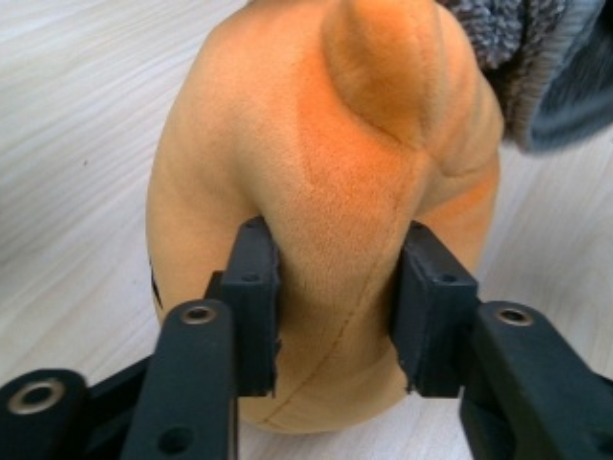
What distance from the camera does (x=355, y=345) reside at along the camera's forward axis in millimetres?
94

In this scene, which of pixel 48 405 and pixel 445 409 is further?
pixel 445 409

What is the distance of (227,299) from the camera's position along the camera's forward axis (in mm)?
75

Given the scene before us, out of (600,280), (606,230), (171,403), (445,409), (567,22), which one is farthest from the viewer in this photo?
(606,230)

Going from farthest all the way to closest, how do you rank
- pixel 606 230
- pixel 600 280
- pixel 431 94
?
pixel 606 230 > pixel 600 280 > pixel 431 94

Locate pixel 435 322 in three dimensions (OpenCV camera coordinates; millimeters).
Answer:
(24, 17, 76)

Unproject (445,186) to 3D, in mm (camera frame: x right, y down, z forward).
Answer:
(32, -10, 96)

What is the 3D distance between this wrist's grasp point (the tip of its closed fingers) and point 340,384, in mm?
33

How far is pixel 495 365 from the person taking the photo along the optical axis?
64mm

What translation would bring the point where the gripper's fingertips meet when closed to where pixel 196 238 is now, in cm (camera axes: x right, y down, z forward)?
(-3.8, -0.4, 0.2)

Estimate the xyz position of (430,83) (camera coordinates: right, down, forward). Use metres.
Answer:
(0.022, -0.027, 0.076)

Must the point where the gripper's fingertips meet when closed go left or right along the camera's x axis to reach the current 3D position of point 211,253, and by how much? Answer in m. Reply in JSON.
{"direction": "left", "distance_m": 0.033}

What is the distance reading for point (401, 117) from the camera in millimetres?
80

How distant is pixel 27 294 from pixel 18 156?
0.318 ft

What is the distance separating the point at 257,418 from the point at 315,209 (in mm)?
64

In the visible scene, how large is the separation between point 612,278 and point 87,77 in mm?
348

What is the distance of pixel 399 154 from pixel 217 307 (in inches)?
1.79

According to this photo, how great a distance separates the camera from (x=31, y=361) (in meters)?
0.165

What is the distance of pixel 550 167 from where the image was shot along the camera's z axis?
10.82 inches

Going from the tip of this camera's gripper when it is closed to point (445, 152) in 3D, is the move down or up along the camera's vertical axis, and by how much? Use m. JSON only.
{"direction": "up", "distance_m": 0.022}

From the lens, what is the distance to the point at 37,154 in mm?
235

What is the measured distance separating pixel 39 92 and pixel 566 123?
30.1 centimetres

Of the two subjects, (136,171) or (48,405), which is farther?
(136,171)

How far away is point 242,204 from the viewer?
99mm

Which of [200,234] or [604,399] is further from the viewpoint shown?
[200,234]

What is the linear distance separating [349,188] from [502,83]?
72 millimetres

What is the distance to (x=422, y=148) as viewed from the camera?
83 mm
